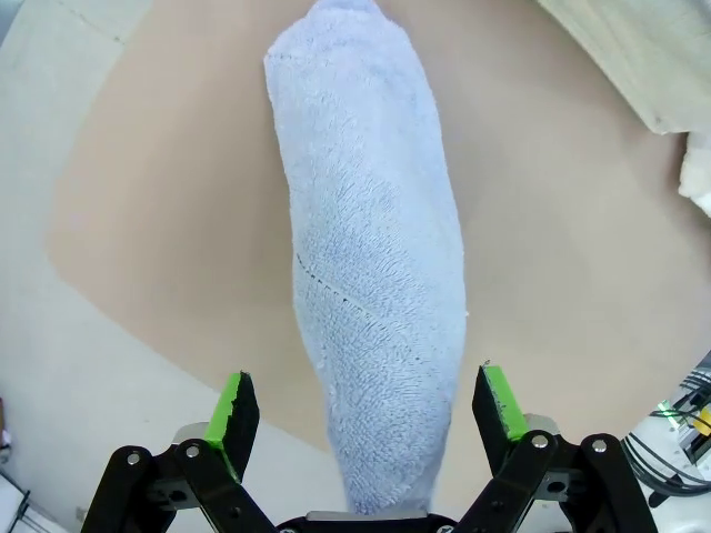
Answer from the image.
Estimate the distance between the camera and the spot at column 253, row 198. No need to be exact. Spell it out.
Twenty-five centimetres.
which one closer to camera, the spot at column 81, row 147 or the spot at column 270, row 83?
The spot at column 270, row 83.
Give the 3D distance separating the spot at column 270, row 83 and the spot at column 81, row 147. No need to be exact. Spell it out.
Sixteen centimetres.
